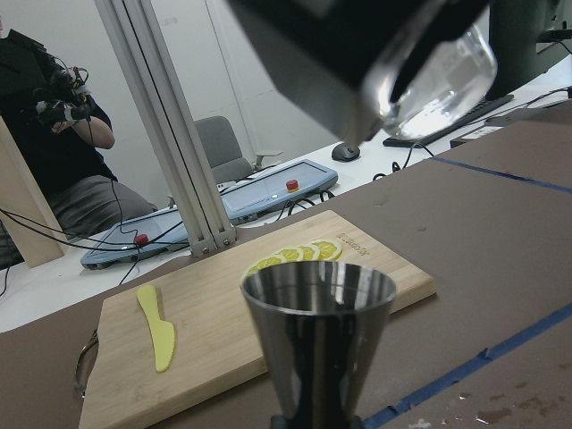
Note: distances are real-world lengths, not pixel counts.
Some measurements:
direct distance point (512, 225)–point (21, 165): 114 cm
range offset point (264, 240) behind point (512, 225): 10 cm
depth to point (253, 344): 37 cm
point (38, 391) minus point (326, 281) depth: 25 cm
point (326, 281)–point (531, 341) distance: 22 cm
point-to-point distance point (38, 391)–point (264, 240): 30 cm
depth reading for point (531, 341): 31 cm
